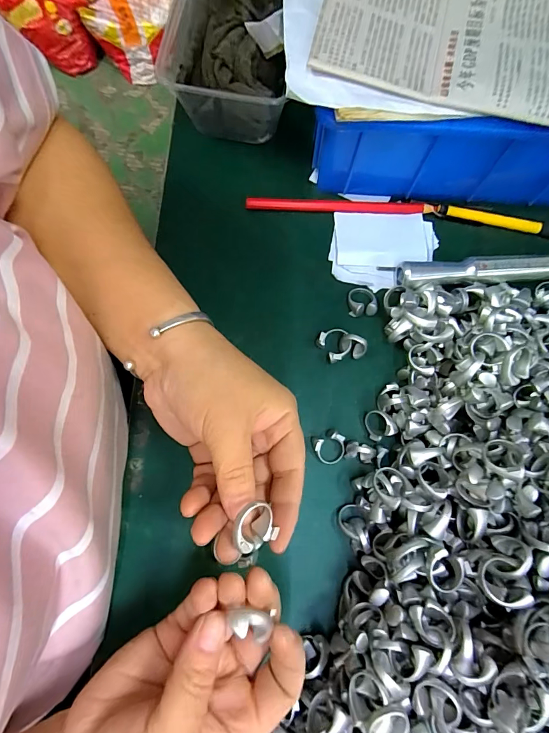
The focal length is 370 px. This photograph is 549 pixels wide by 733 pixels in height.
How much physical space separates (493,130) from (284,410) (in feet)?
0.776

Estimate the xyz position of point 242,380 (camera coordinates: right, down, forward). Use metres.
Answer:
(-0.017, 0.007, 0.199)

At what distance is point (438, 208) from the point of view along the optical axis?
325 mm

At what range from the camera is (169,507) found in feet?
0.867

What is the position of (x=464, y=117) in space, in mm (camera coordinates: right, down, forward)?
(126, -165, 248)

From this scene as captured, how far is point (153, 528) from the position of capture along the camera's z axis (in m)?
0.261

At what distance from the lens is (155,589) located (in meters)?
0.251

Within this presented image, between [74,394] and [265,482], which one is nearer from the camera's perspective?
[74,394]

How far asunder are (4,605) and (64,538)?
33 millimetres

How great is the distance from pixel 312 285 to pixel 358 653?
255 mm

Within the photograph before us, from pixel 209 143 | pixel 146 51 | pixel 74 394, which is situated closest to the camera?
pixel 74 394

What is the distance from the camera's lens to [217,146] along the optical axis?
34.7 cm

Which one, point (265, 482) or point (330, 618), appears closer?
point (265, 482)

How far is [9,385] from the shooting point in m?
0.145

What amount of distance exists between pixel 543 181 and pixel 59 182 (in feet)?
1.192

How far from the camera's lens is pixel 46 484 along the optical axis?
166 mm

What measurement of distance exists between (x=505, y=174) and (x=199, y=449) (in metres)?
0.318

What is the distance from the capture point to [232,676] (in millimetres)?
194

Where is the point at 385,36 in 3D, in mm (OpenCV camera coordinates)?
(73, -219, 248)

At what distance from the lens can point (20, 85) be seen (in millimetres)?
198

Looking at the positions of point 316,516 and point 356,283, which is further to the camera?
point 356,283

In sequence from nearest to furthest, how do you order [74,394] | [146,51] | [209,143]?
[74,394]
[209,143]
[146,51]

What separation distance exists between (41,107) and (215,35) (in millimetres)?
201
